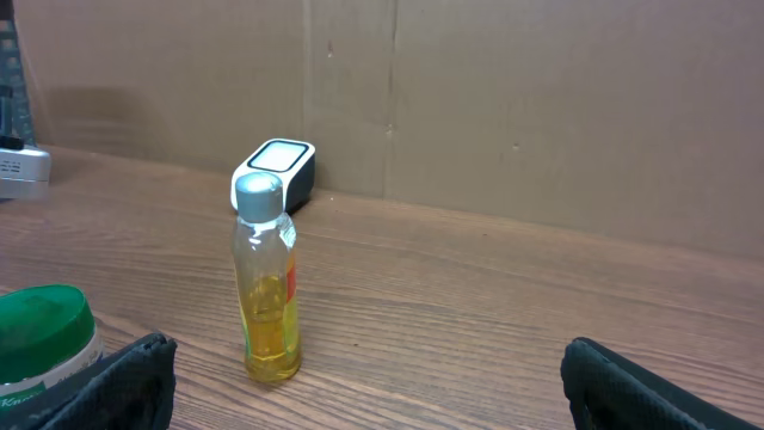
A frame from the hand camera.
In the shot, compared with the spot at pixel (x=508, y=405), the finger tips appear higher.
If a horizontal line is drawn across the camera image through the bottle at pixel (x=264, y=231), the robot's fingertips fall below it.
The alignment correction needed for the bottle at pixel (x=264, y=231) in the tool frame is 78 mm to the left and 49 mm down.
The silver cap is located 185 mm from the end effector's fingertips.
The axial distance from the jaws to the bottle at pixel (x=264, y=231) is 162 mm.
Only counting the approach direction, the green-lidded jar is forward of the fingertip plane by 102 mm.
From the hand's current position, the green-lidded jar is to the left.
